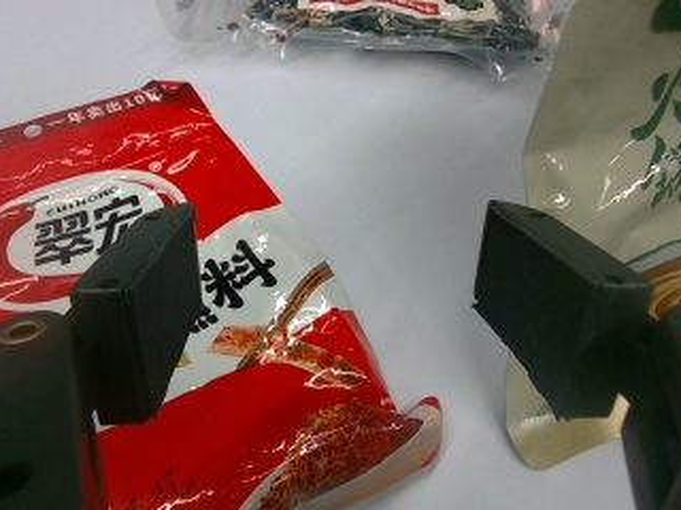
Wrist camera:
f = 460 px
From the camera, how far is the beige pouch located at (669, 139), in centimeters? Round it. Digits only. 15
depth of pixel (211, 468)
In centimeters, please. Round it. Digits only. 12
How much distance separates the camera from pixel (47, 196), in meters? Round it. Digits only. 0.19
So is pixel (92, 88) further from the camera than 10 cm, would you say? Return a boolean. True
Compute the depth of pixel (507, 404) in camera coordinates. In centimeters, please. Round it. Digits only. 16
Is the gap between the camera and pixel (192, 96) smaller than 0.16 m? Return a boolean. False
